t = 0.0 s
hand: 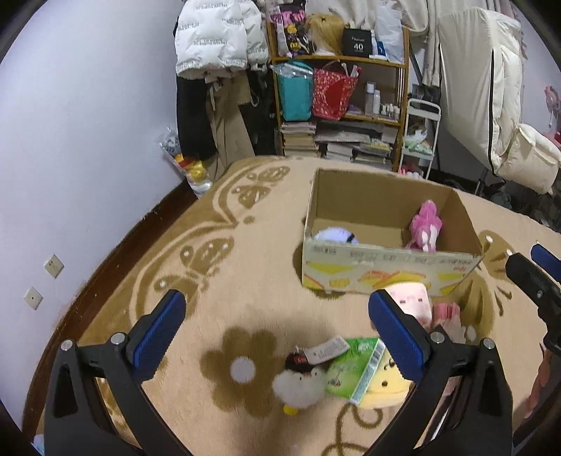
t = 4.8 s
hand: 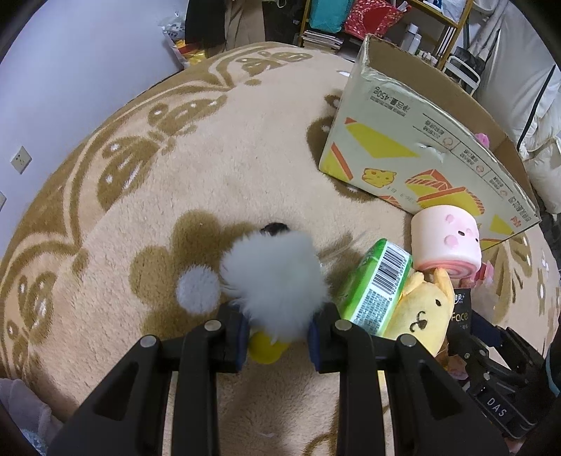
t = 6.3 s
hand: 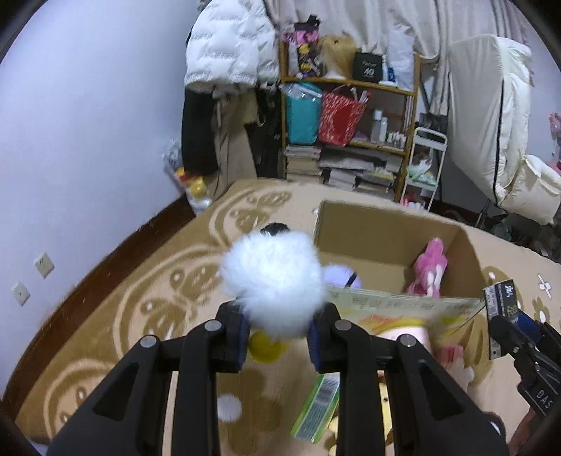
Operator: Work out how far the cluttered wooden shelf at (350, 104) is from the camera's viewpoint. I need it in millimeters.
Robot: 845
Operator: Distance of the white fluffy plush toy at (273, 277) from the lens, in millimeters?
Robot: 83
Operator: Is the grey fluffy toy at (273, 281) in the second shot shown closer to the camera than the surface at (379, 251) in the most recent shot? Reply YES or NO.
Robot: YES
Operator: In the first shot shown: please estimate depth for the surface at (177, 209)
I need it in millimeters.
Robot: 1293
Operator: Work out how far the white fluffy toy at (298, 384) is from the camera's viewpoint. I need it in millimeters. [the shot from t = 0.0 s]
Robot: 182
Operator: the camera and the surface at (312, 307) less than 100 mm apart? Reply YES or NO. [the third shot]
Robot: YES
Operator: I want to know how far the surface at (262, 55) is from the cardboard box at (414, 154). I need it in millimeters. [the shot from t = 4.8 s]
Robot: 405
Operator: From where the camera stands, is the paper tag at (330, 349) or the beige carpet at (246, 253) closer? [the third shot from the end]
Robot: paper tag
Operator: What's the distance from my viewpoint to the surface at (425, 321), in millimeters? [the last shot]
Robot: 203
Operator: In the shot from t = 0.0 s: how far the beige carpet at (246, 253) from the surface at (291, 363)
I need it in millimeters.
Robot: 203
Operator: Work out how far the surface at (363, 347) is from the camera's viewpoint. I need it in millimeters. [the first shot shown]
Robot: 196
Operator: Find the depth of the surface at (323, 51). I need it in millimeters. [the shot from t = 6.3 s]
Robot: 834
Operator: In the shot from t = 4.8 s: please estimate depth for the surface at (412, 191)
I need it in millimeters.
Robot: 166
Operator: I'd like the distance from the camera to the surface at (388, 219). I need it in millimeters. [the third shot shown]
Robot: 292
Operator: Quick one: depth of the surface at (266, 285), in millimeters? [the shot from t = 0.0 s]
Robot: 317
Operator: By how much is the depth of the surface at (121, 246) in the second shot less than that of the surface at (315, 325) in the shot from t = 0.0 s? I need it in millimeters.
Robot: 123
